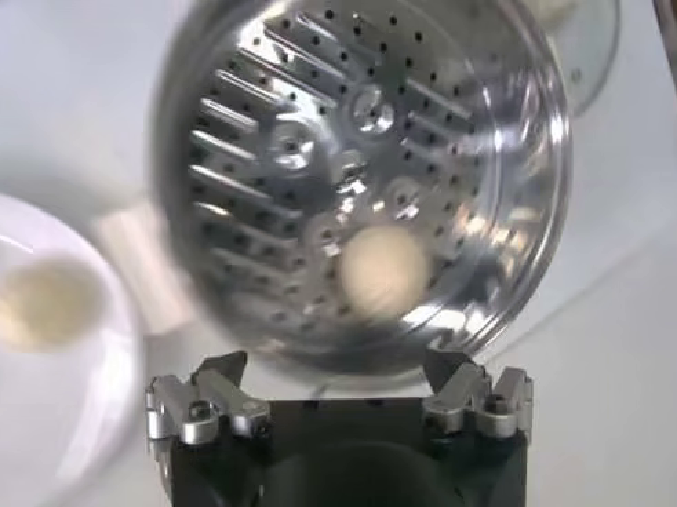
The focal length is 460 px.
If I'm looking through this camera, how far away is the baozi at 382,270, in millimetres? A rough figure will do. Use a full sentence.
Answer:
In camera coordinates, the baozi at 382,270 has a depth of 337 millimetres.
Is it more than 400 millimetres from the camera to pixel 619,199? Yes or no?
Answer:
Yes
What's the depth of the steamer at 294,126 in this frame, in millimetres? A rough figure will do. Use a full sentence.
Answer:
In this image, the depth of the steamer at 294,126 is roughly 337 millimetres.
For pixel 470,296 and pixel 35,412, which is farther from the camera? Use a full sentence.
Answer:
From the camera's viewpoint, the farther of pixel 470,296 and pixel 35,412 is pixel 35,412.
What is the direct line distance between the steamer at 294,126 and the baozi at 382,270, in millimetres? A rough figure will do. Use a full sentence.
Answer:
The steamer at 294,126 and the baozi at 382,270 are 125 millimetres apart.
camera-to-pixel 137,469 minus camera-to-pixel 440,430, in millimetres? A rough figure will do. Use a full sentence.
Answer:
Measured from the camera, pixel 137,469 sits behind pixel 440,430 by 319 millimetres.
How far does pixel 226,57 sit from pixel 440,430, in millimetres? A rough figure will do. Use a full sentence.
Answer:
Measured in 3D, the distance from pixel 440,430 to pixel 226,57 is 279 millimetres.
